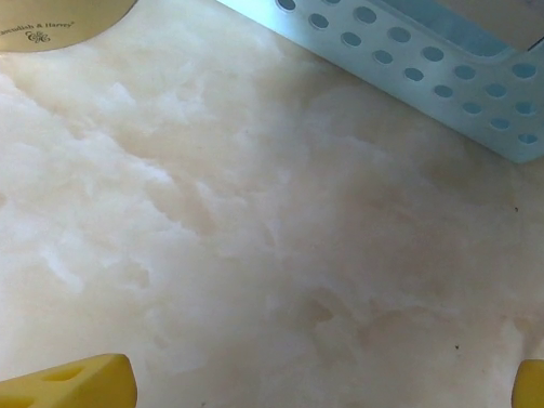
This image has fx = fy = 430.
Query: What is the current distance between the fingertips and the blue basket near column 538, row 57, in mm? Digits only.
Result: 127
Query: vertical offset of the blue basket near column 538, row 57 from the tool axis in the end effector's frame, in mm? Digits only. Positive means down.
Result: -60
